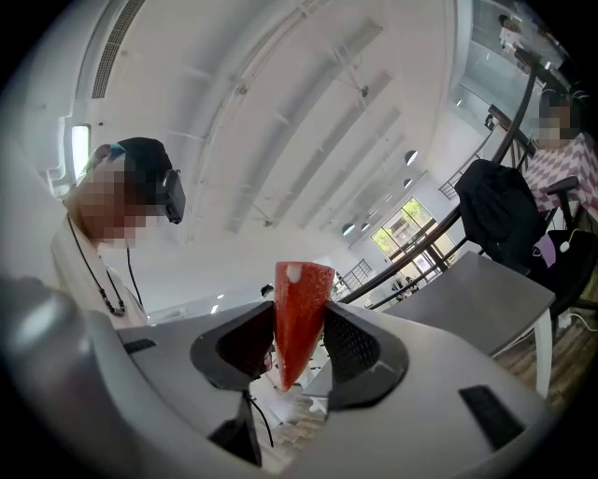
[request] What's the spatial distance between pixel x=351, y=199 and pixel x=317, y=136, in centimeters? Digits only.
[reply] 249.9
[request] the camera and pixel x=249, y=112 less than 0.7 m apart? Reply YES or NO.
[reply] NO
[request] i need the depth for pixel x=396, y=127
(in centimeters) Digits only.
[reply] 248.9
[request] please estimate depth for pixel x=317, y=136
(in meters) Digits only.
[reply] 1.983
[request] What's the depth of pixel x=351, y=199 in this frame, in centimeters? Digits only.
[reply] 408.9
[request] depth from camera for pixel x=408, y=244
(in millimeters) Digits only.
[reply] 4616
